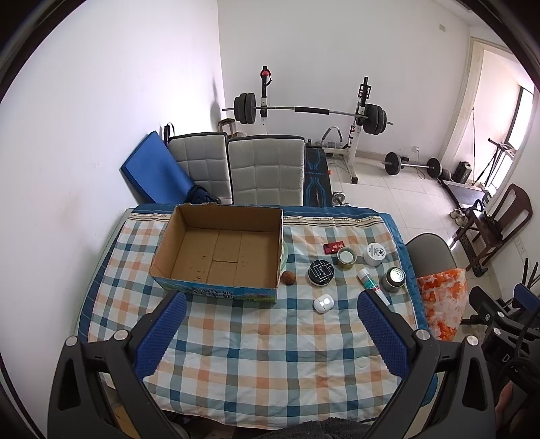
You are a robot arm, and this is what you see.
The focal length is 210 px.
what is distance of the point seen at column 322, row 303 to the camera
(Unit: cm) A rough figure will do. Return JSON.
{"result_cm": 50}
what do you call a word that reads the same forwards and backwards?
it's called a palindrome.
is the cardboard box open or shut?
the cardboard box is open.
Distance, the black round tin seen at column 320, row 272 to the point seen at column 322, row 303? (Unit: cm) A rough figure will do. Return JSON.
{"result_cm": 9}
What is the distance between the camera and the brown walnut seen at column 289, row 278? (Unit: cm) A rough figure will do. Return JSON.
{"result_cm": 55}
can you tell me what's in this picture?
a gripper's view of a bed with a checked cover holding an open cardboard box and some small items, with weightlifting gear in the background.
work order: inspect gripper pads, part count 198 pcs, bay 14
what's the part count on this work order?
198 pcs
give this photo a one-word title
tabletop
